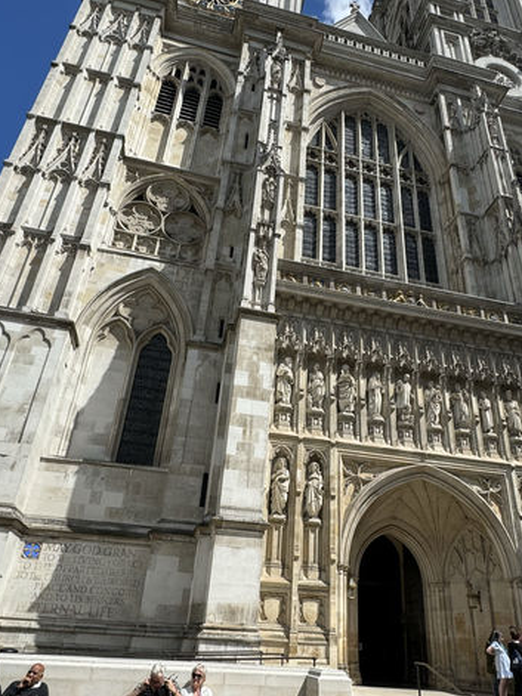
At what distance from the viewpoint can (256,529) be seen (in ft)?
34.1

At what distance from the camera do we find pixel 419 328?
15.0 meters

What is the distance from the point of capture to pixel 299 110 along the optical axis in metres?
21.6

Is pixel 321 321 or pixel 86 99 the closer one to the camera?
pixel 321 321

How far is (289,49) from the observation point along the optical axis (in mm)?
22969

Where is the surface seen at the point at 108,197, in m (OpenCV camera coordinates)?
(-4.70, -4.68, 17.19)

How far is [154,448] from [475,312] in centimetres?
1028

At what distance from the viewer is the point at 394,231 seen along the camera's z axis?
841 inches

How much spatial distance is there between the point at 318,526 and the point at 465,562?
468cm

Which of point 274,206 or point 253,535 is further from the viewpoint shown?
point 274,206

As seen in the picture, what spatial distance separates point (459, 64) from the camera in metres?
25.5

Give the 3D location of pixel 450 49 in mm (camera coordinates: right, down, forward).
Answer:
(10000, -15629, 28248)

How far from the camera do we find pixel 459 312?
15705mm

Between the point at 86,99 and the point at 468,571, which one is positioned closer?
the point at 468,571

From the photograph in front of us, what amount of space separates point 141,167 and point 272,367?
10024 mm

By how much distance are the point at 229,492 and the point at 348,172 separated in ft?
52.4

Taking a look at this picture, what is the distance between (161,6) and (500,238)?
53.7 feet

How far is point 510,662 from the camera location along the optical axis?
1033 cm

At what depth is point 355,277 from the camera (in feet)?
50.7

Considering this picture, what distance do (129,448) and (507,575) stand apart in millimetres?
9935

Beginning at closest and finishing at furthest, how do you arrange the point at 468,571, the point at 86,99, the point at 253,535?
1. the point at 253,535
2. the point at 468,571
3. the point at 86,99

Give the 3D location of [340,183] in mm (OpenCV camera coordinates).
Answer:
(3239, -6515, 21495)

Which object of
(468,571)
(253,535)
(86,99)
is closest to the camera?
(253,535)
